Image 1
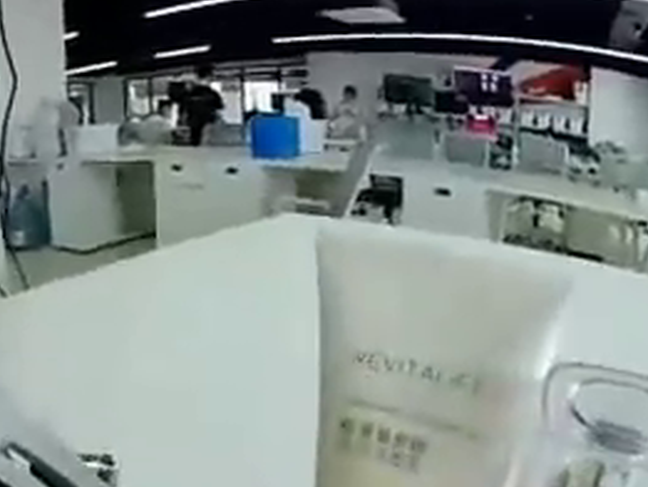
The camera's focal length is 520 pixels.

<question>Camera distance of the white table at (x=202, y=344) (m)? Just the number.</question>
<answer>0.50</answer>
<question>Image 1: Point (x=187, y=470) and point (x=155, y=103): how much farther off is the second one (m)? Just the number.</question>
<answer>4.59</answer>
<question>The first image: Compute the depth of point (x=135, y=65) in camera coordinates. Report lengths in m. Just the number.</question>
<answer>4.92</answer>
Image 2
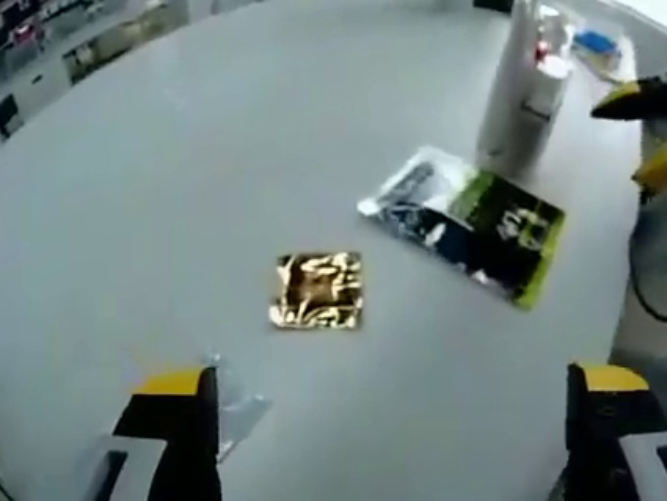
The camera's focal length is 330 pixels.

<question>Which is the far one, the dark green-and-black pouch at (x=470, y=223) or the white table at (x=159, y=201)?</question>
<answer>white table</answer>
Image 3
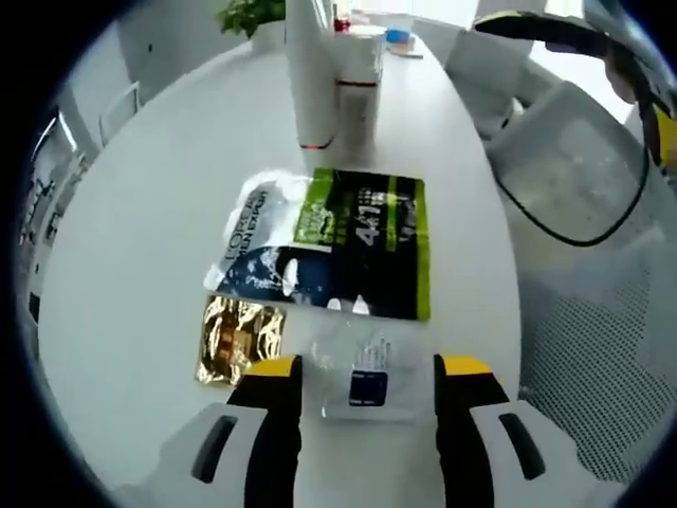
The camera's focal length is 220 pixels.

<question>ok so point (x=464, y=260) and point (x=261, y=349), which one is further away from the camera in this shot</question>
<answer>point (x=464, y=260)</answer>
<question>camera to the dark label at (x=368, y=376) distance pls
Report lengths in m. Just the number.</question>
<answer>0.12</answer>
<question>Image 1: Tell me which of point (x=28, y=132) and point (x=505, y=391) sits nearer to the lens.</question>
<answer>point (x=505, y=391)</answer>
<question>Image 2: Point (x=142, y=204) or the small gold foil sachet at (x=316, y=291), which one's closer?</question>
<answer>small gold foil sachet at (x=316, y=291)</answer>
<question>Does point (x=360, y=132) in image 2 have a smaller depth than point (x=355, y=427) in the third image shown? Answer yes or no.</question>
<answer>no</answer>
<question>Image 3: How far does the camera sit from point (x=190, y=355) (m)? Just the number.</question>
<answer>0.12</answer>
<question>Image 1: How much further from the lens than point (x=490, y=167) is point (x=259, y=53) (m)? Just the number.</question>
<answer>1.39</answer>
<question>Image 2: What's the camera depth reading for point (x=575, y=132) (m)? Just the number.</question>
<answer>0.34</answer>
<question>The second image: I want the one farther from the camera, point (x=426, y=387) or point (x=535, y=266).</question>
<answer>point (x=535, y=266)</answer>
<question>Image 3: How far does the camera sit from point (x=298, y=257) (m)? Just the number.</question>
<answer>0.15</answer>
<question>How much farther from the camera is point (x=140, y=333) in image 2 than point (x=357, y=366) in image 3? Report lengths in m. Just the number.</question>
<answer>0.10</answer>
